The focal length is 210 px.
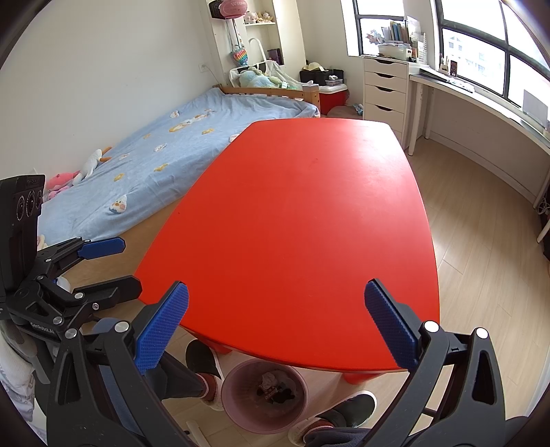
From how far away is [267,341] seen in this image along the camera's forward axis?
0.235 meters

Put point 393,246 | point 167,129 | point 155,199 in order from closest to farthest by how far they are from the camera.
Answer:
point 393,246, point 155,199, point 167,129

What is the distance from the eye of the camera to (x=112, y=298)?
0.334 ft

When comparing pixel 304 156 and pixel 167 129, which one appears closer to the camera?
pixel 304 156

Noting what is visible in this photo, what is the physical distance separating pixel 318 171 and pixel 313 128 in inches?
10.01

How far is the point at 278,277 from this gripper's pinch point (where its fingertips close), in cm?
17.4

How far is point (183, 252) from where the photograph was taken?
0.360 metres

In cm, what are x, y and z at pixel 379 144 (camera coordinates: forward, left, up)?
(51.2, -29.1, 21.8)

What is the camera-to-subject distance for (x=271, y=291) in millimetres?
285

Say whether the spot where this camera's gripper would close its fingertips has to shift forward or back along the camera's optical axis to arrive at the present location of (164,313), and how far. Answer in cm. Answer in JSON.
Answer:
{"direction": "back", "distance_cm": 4.7}

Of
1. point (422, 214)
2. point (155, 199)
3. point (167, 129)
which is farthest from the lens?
point (167, 129)

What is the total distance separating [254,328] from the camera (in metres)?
0.250

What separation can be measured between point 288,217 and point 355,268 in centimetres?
14.9

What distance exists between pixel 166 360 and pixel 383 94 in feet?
5.509

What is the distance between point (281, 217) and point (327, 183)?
13.1 centimetres

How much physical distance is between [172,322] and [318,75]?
2207 millimetres

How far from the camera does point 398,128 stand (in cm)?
118.9

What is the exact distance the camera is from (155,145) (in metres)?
1.038

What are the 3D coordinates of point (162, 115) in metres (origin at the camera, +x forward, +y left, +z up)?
(1.422, 0.941, 0.894)

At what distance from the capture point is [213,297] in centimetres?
29.0

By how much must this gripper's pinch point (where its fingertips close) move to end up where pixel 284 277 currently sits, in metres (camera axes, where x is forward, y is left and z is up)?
(0.168, -0.013, -0.042)

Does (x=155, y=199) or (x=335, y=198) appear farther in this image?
(x=155, y=199)

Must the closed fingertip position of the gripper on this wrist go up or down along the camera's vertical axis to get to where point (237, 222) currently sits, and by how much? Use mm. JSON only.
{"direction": "up", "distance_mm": 36}

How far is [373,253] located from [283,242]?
0.144m

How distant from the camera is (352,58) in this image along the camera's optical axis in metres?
1.521

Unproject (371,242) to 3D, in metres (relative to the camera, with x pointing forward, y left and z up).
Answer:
(0.310, -0.151, -0.032)

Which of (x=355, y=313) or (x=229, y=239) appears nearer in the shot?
(x=355, y=313)
